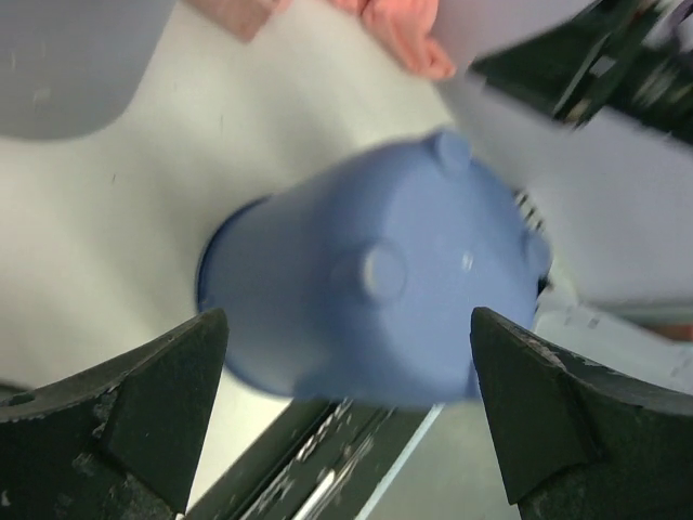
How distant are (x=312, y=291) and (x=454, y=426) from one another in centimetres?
43.9

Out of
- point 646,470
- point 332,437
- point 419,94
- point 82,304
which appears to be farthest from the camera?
point 419,94

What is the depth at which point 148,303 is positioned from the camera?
0.419 metres

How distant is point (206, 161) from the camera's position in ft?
1.554

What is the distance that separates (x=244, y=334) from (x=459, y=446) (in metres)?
0.401

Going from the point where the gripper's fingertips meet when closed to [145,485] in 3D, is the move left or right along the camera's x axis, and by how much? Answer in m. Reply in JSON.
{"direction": "left", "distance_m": 0.042}

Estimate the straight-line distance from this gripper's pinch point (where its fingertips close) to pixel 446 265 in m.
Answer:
0.145

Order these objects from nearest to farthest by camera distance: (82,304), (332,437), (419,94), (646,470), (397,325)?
(646,470), (397,325), (82,304), (332,437), (419,94)

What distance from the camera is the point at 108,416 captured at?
76mm

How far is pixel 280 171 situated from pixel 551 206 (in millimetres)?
525

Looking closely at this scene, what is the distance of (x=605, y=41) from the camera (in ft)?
0.928

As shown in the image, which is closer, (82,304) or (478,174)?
(478,174)

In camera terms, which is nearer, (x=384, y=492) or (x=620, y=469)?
(x=620, y=469)

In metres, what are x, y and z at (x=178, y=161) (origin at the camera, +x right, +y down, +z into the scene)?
(-0.190, -0.106, 0.456)

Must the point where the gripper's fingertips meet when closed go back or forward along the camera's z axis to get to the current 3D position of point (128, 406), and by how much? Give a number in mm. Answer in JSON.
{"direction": "back", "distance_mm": 67}

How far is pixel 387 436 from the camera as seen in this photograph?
1.787 feet

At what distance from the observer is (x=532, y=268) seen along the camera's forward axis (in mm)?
326

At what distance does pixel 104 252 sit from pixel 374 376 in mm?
300

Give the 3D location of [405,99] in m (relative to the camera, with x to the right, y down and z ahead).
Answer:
(0.082, -0.253, 0.665)

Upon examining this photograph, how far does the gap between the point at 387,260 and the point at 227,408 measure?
0.296 metres

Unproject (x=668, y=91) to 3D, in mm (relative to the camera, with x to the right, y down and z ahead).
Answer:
(223, -119, 295)

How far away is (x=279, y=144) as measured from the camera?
20.81 inches

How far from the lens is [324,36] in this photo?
0.595m

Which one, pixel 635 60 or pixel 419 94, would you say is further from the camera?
pixel 419 94

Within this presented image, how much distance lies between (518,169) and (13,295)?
75.5cm

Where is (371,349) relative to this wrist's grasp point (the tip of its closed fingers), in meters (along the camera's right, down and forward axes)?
(0.014, 0.035, 0.107)

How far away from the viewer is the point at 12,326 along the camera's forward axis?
0.358 m
